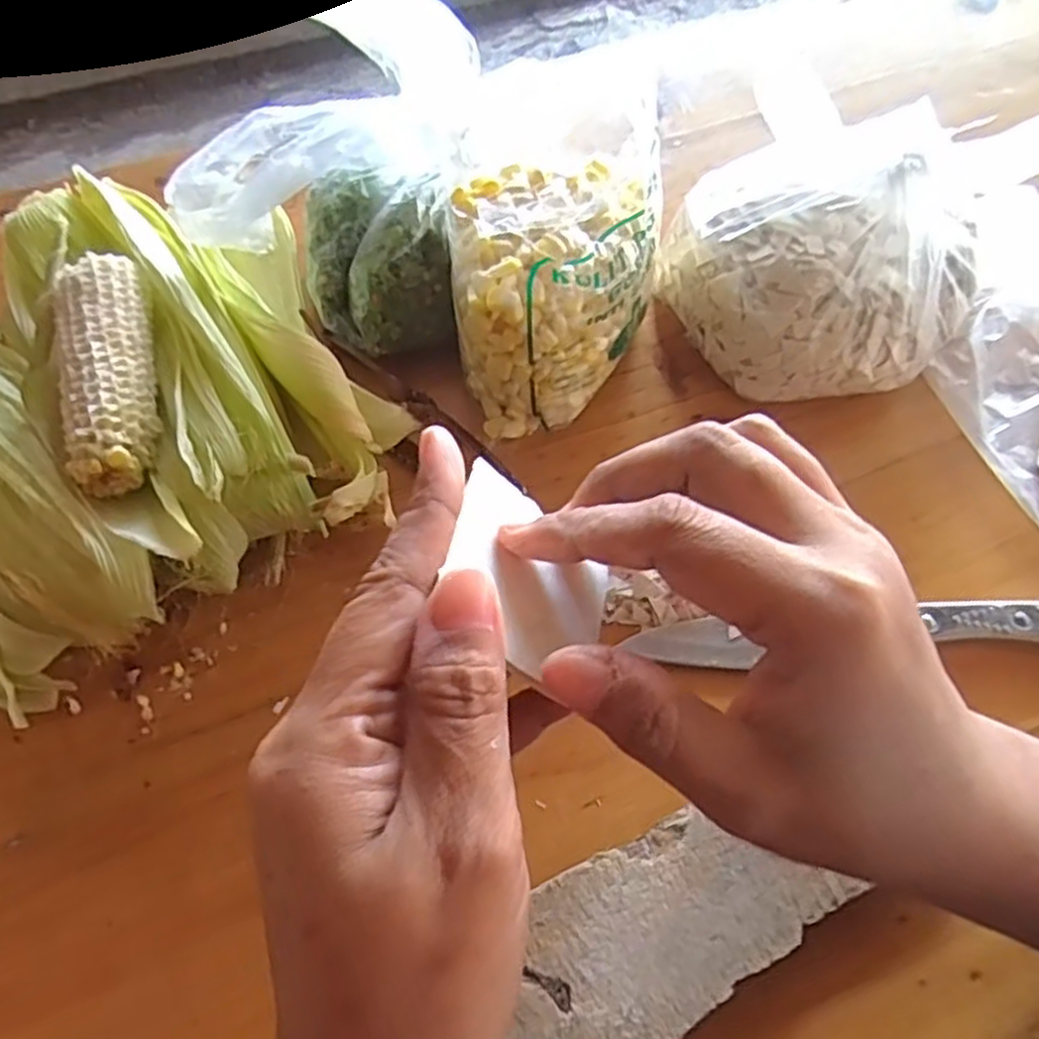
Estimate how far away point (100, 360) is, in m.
0.298
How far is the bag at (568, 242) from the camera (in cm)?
34.7
